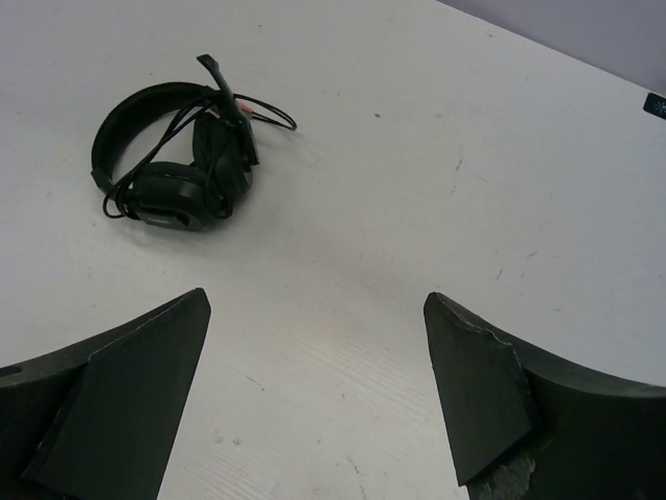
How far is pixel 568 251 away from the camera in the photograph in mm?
424

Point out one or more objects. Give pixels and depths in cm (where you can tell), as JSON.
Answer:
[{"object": "headband", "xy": [120, 120], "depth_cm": 43.9}, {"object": "pink plug", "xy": [242, 105]}, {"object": "earcups", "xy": [172, 198], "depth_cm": 36.8}]

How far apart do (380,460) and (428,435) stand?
47 millimetres

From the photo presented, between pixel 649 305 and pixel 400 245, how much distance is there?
10.10 inches

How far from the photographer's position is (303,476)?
34.3cm

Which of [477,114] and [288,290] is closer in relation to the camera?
[288,290]

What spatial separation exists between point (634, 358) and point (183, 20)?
2.144 ft

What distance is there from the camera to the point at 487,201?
17.47 inches

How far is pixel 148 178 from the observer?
37.0cm

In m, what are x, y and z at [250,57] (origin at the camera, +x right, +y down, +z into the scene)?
(-0.105, -0.251, 0.513)

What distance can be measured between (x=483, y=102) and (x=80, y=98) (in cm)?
48.7

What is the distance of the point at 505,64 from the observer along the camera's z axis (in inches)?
20.35

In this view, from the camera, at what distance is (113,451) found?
8.7 centimetres

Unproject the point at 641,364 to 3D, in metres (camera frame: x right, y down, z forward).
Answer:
(0.293, 0.102, 0.383)

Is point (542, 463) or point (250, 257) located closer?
point (542, 463)

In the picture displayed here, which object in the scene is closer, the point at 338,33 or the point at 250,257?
the point at 250,257

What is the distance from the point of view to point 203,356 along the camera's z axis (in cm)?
37.8

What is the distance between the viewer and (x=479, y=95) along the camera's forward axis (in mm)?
497
